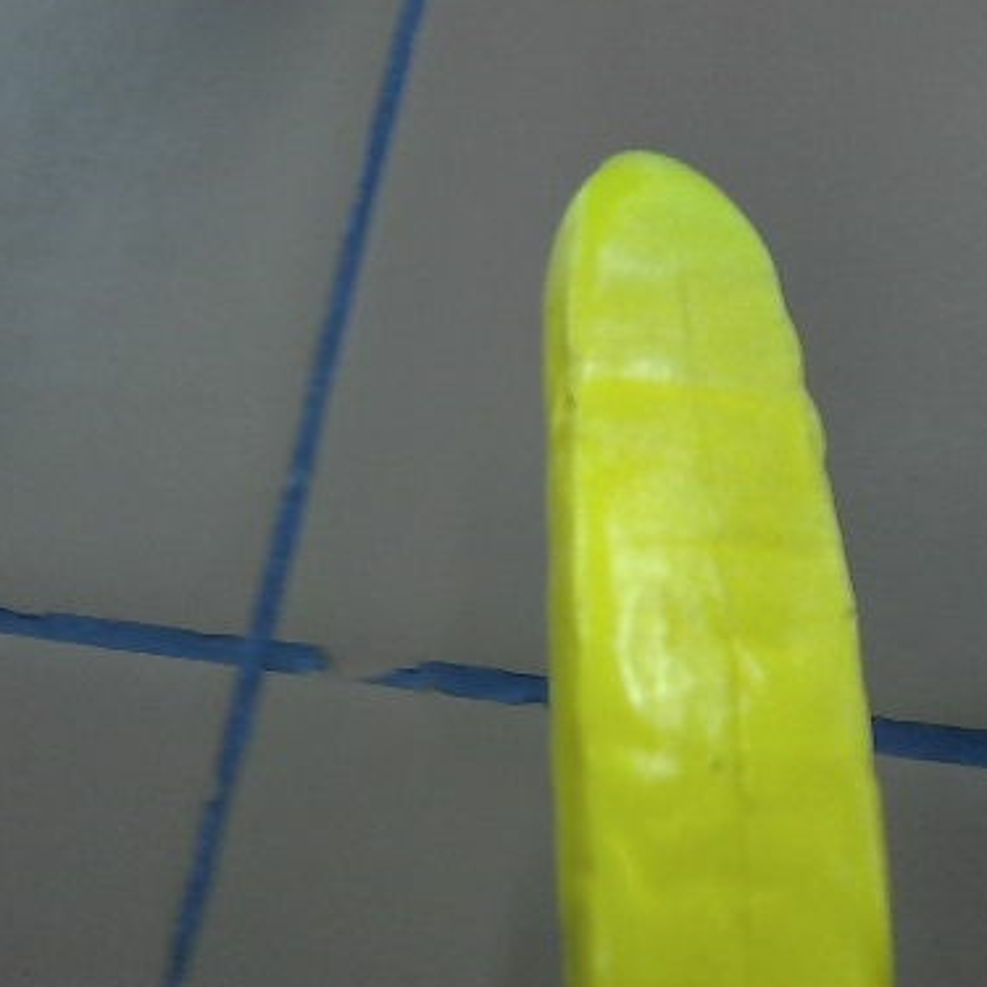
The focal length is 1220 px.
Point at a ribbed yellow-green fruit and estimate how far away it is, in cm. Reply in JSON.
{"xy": [719, 798], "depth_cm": 12.5}
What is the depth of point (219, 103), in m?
0.49
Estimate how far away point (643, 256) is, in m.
0.16
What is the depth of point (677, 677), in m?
0.13
